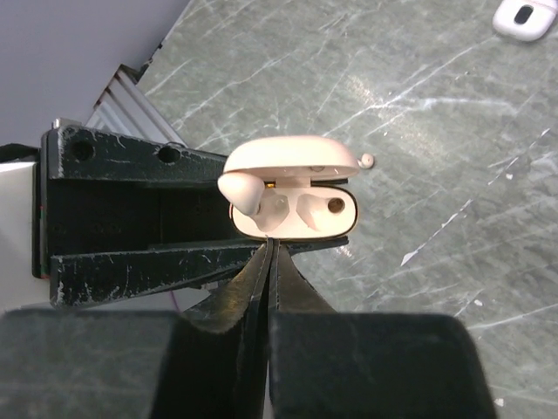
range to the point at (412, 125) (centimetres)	41.0
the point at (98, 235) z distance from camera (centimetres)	14.7
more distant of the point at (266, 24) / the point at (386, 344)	point at (266, 24)
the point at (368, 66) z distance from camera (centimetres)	43.3
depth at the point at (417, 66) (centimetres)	41.0
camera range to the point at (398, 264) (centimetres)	41.2
